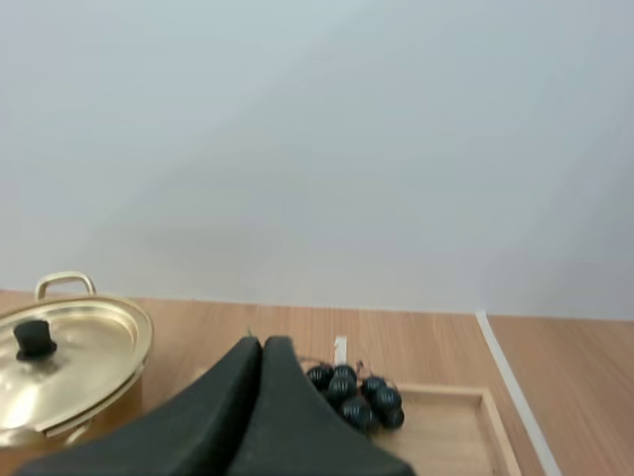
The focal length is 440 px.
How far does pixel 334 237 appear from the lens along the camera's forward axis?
0.497 metres

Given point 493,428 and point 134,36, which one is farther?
point 134,36

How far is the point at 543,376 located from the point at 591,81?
284 mm

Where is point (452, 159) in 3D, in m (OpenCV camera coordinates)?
(0.138, -0.080, 0.449)

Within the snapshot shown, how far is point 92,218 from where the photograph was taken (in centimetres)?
51.0

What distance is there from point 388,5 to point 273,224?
0.811 ft

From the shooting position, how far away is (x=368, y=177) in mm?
464

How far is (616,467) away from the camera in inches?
13.23

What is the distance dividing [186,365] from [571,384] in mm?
373

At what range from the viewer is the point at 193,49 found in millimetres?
421

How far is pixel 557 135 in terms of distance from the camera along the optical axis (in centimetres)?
43.1

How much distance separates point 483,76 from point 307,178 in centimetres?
19.8

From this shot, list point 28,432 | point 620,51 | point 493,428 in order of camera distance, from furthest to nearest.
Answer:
1. point 620,51
2. point 493,428
3. point 28,432

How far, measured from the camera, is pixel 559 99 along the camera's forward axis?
0.417m

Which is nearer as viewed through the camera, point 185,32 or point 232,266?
point 185,32

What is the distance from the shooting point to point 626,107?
0.416 m

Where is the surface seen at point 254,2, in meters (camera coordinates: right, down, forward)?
(-0.058, -0.215, 0.400)

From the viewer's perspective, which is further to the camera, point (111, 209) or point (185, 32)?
point (111, 209)

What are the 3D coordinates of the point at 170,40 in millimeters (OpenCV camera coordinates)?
(-141, -190, 419)

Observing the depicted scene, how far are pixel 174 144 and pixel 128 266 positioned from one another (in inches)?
6.75

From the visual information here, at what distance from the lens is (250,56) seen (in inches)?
16.55

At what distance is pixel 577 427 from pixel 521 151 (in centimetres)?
25.7

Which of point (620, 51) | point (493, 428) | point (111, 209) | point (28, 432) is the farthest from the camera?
point (111, 209)
